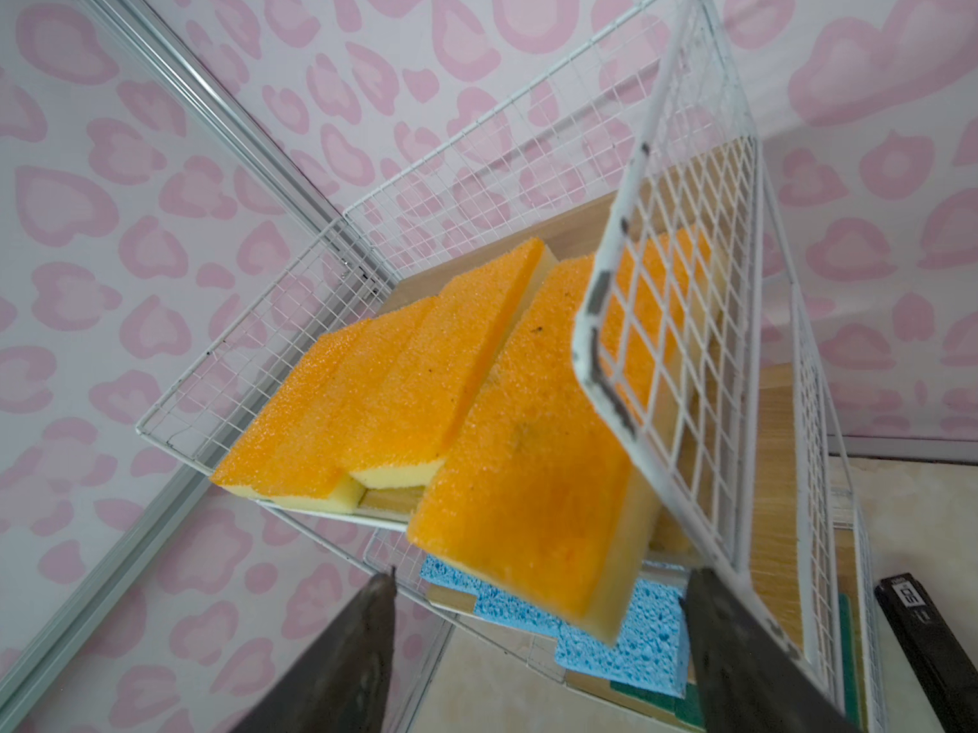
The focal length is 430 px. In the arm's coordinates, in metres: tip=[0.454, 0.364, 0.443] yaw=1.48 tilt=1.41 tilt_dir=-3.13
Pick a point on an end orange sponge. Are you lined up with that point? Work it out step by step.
End orange sponge: pixel (528, 483)
Where the gripper would land if lowered straight down: (535, 596)
Gap right in the picture ≈ 0.002 m
Gap up in the picture ≈ 0.023 m
Picture right, in the arm's axes = (cos(yaw), sin(yaw)) = (cos(1.48), sin(1.48)) = (0.091, 0.996)
Picture up, in the arm's axes = (-sin(yaw), cos(yaw)) = (-0.996, 0.091)
Move = gap right · picture right + gap up · picture up = 0.002 · (0.091, 0.996) + 0.023 · (-0.996, 0.091) = (-0.023, 0.004) m
Target = tip + move = (0.454, 0.364) + (-0.023, 0.004) = (0.431, 0.368) m
Distance to move = √((-0.023)² + 0.004²) = 0.023 m
Lined up (within 0.02 m)? 0.023 ≥ 0.02, so no
